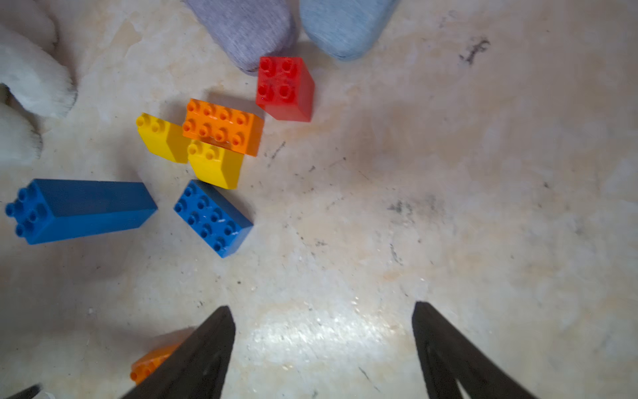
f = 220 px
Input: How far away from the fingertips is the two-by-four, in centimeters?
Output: approx. 14.0 cm
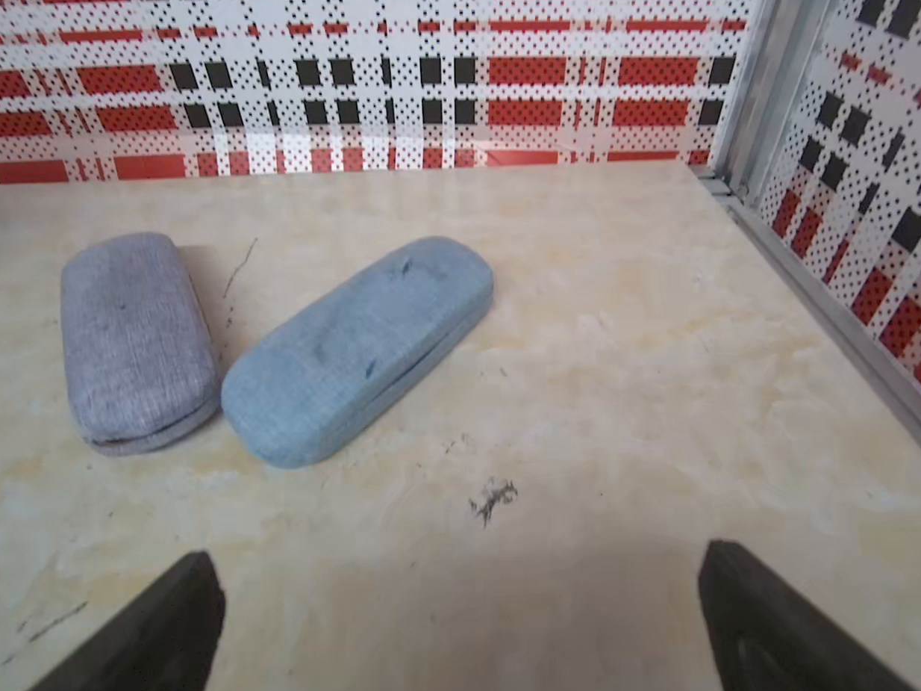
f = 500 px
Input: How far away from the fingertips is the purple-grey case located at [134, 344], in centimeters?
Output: approx. 21.4 cm
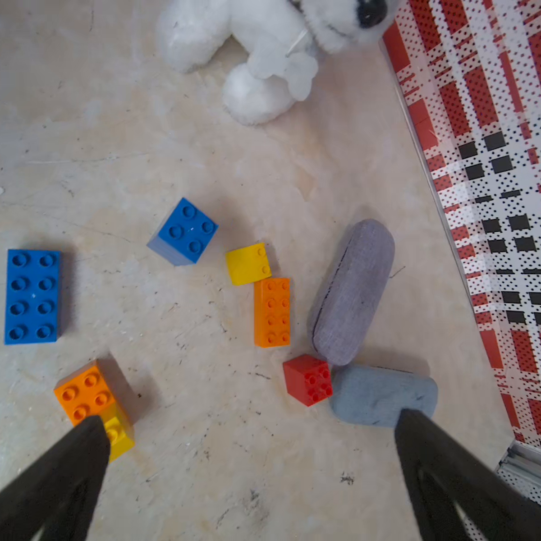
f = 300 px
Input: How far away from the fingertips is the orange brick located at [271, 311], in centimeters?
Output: approx. 20.6 cm
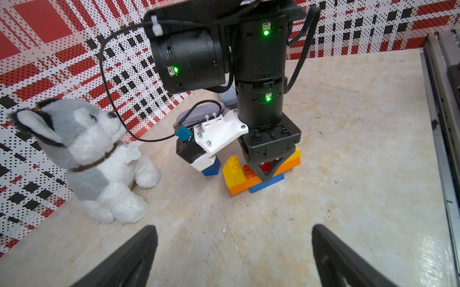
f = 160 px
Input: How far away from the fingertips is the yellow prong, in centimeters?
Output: approx. 15.8 cm
